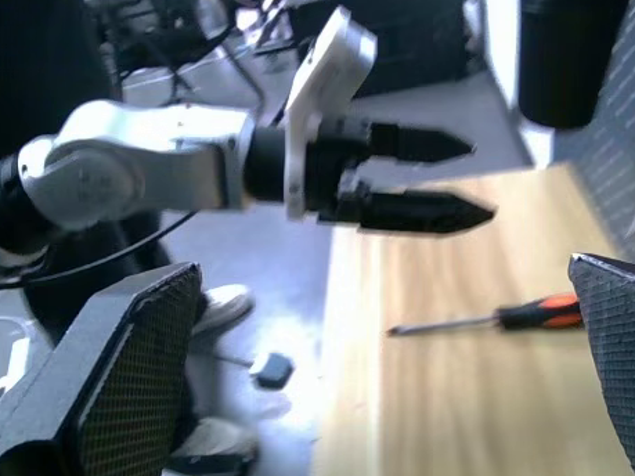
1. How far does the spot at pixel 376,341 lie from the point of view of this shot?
48.4 centimetres
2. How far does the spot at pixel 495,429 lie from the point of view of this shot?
39.1 centimetres
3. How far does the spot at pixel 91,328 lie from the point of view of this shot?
7.3 centimetres
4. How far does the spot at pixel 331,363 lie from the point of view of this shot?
47.6 centimetres
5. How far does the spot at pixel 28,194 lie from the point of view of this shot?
31.8 centimetres
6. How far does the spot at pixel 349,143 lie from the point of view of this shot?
30.8 centimetres
